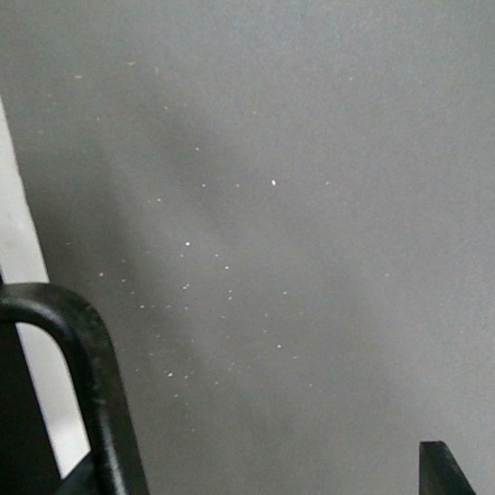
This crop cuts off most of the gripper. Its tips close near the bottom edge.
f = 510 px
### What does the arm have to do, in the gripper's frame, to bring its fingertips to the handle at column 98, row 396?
0.041 m to the left, 0.038 m up, 0.035 m back

